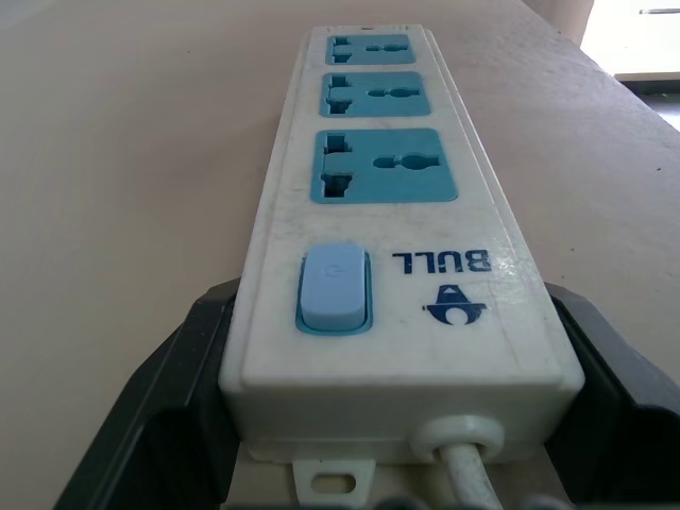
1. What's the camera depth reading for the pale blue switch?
7.4 centimetres
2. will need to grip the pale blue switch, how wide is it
1.1 centimetres
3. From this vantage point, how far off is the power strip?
6.8 centimetres
